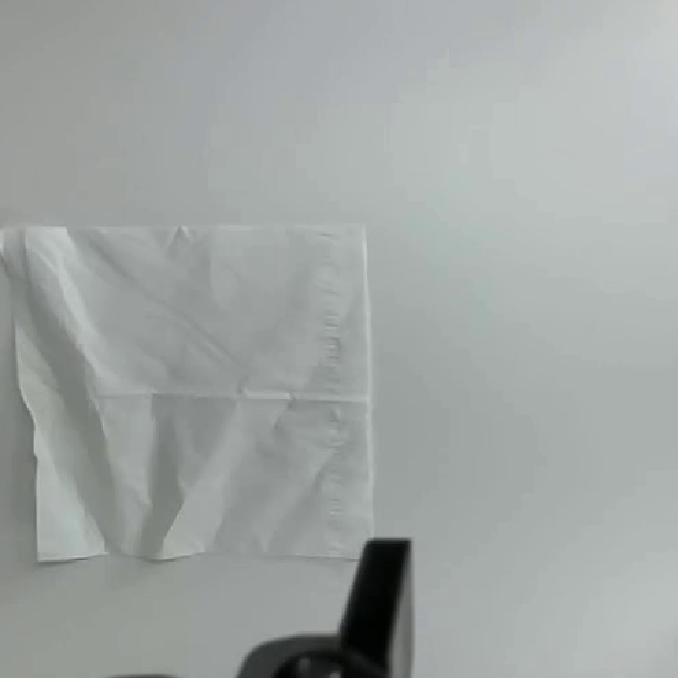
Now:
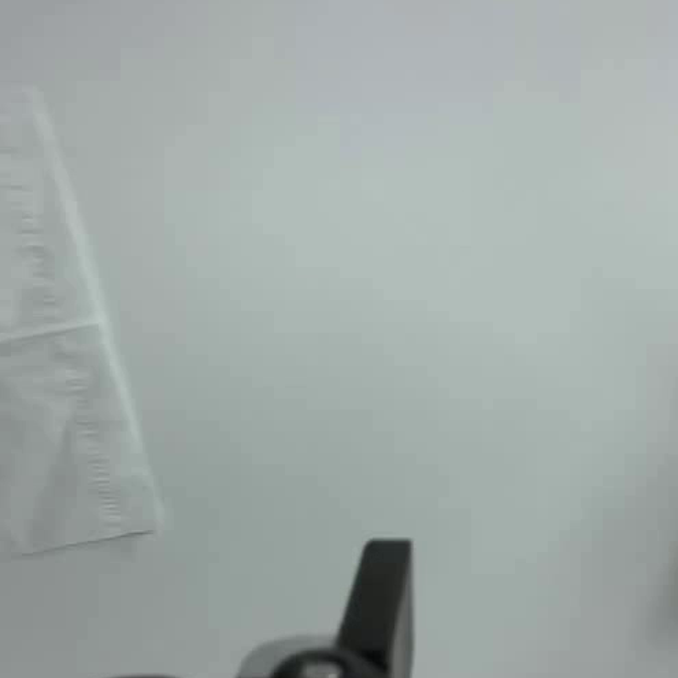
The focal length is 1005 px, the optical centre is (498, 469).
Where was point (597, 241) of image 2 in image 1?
out of view
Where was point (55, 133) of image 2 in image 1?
[372, 261]
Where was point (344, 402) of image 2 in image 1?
[530, 498]
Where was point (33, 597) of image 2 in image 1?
[258, 589]
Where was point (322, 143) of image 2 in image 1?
[565, 309]
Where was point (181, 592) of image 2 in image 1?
hidden
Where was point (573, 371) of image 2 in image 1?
out of view
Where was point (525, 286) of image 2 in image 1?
out of view
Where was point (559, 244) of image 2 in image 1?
out of view
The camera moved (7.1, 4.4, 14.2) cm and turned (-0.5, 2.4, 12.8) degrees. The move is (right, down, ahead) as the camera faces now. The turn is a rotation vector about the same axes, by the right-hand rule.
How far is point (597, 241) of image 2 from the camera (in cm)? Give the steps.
Same point in image 1: out of view, so can't triangulate
Estimated depth ≈ 47.4 cm
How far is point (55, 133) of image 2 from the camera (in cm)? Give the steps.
Same point in image 1: (372, 261)
Lens distortion: small
Without the rotation = (372, 261) rotated by (0.5, -2.4, -12.8) degrees = (285, 289)
Parallax in x = 285 - 55 = 230 px
Pixels from centre = 285 - 498 = -213 px
Depth = (focal length * move right - pixels from centre * move ahead) / parallax = (1005 * 7.1 - (-213) * 14.2) / 230 = (7135.5 - (-3024.6)) / 230 = 10160.1 / 230 = 44.2 cm
